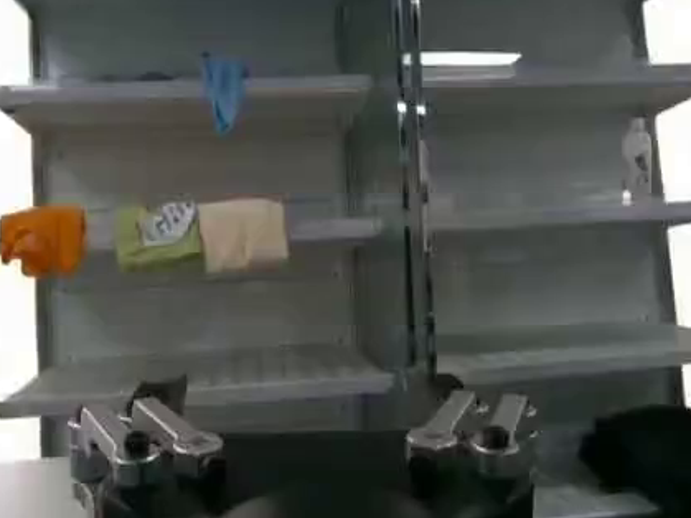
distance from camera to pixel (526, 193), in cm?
About 169.9 centimeters.

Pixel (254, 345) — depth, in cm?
About 159.5 centimeters.

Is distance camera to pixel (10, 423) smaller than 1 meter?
No.

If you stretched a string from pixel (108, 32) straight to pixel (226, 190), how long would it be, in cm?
About 58.6 centimeters.

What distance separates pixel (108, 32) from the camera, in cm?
About 155.5 centimeters.

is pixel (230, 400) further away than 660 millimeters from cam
Yes.

